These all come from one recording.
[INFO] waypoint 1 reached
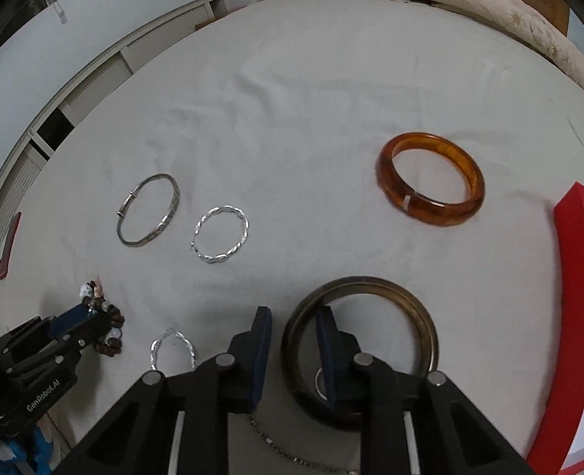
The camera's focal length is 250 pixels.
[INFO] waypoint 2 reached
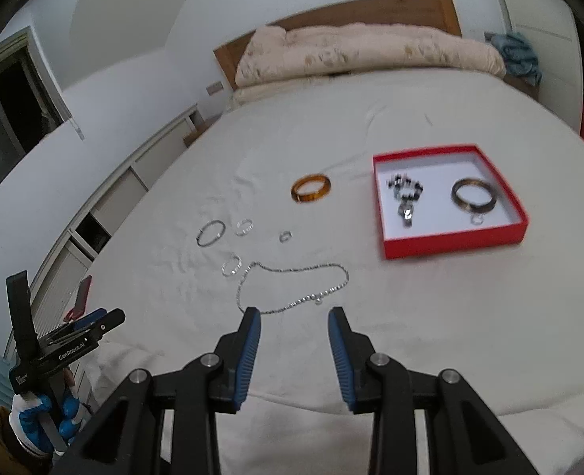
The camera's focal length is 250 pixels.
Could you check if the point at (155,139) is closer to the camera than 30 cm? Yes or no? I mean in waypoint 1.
yes

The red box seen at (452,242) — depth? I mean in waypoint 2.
approx. 24.4 cm

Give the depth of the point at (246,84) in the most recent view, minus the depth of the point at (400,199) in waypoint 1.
123.9 cm

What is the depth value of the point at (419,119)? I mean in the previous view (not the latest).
approx. 17.0 cm

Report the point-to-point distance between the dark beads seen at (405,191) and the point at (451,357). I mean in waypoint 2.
approx. 26.4 cm

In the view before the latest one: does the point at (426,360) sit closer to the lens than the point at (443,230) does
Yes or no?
yes

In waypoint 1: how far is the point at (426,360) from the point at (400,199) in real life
approx. 8.9 cm

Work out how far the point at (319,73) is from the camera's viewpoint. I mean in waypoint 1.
approx. 22.7 cm

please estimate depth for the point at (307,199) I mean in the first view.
approx. 14.9 cm

